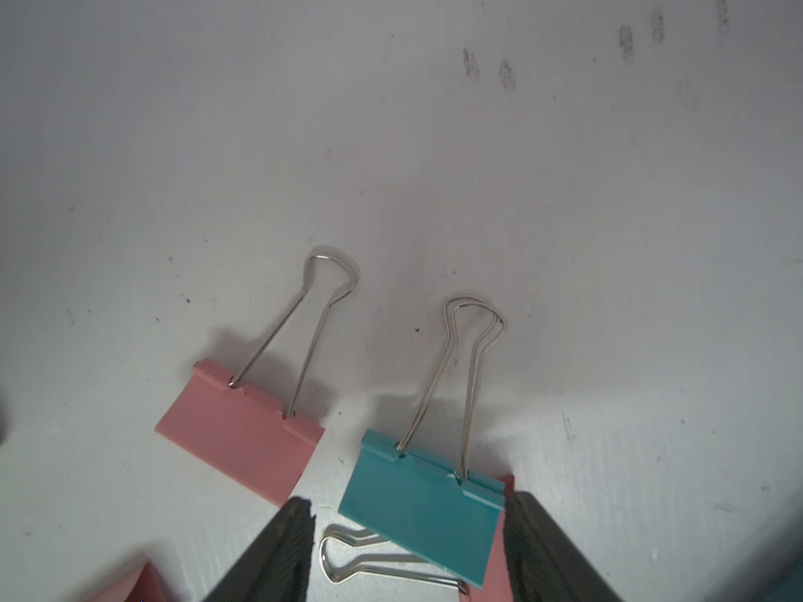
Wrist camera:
The horizontal and vertical correction to target the teal binder clip at [427, 516] is 1.1 cm to the right and 1.7 cm down.
Only counting the approach direction, the teal binder clip at [427, 516] is forward of the fingertip plane by 0.9 cm.
